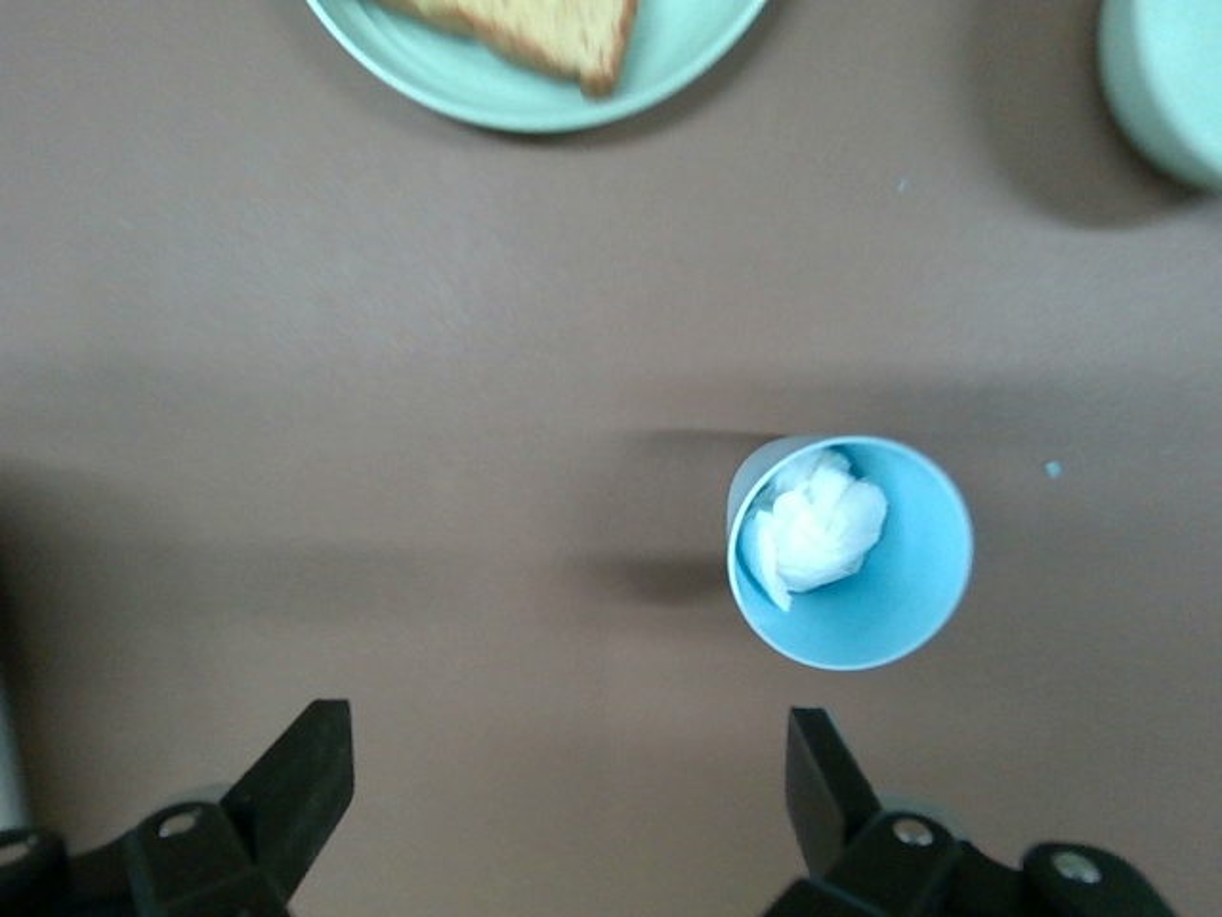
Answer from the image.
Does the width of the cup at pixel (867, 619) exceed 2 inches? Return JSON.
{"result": true}
